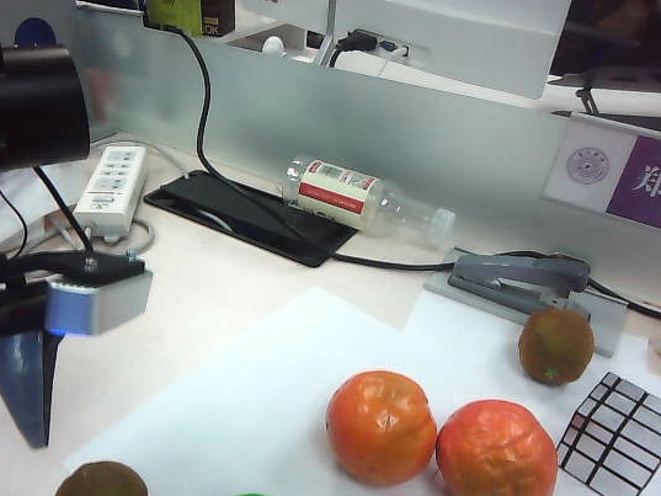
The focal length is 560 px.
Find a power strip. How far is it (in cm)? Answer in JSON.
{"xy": [113, 172], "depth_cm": 69.5}
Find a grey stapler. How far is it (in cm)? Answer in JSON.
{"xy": [513, 277], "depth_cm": 55.0}
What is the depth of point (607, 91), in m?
0.86
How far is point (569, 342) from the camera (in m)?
0.46
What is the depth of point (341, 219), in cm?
66.2
